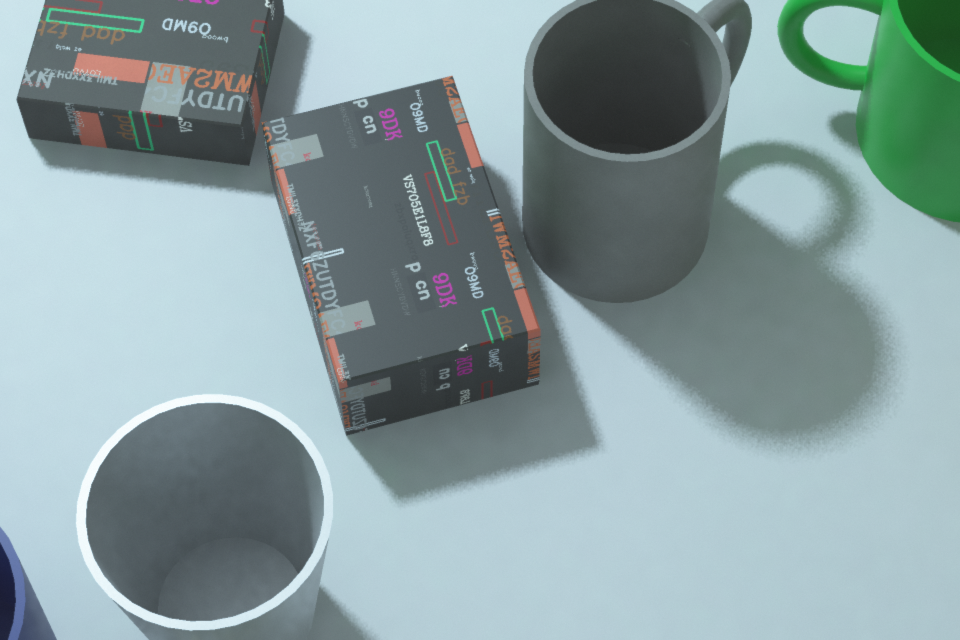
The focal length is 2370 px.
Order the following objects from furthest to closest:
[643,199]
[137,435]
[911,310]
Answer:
[911,310] > [643,199] > [137,435]

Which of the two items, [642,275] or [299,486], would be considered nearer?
[299,486]

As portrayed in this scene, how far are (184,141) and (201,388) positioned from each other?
0.103 metres

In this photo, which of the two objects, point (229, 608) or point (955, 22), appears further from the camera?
point (955, 22)

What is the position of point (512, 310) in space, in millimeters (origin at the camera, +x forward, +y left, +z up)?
(852, -12, 3)

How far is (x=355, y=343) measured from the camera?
846mm

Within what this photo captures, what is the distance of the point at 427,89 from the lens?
0.898 meters

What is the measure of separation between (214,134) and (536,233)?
13.2 cm

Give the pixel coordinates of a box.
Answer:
(402, 255)

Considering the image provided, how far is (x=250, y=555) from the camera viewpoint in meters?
0.852

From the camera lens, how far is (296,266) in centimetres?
91.0

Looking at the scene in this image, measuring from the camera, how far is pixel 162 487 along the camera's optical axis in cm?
81.5

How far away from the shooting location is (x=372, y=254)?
86.4 centimetres

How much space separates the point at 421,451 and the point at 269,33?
0.185 meters

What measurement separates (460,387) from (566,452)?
0.151 ft

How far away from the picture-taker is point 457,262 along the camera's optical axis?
33.92 inches

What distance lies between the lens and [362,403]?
2.816 feet

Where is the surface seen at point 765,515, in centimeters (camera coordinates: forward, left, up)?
(86.2, -10.4, -7.1)
